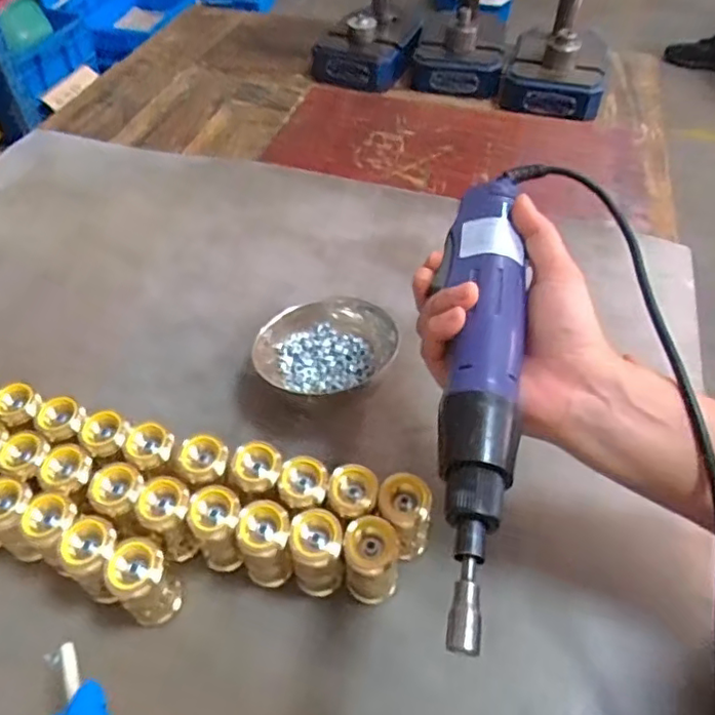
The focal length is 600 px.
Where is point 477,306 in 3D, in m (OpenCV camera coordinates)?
(0.062, -0.027, 0.311)

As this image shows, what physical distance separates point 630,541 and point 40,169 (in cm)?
66.8

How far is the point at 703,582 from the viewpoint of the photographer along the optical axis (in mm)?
412

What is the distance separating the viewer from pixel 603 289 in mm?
542

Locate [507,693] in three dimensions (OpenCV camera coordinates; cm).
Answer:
(8.3, 18.6, 36.2)

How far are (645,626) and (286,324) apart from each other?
31.7cm

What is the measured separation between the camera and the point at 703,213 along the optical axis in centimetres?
141.1

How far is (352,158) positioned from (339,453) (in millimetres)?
369

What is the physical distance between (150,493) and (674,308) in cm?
47.7

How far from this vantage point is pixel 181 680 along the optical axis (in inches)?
14.28

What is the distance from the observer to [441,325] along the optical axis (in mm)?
307

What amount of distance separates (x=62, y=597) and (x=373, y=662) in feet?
0.67

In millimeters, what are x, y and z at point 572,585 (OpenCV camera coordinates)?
(137, 144, 407)

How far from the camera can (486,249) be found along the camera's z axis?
1.093ft

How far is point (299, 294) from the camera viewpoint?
546 millimetres

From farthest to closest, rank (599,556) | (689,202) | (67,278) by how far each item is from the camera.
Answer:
1. (689,202)
2. (67,278)
3. (599,556)

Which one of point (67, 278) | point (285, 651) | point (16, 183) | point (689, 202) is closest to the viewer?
point (285, 651)

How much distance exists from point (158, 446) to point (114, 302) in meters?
0.19

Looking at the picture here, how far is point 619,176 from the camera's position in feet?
2.13

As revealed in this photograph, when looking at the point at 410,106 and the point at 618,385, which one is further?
the point at 410,106

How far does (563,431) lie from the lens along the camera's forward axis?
1.008 feet

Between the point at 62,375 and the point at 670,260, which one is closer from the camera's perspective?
the point at 62,375
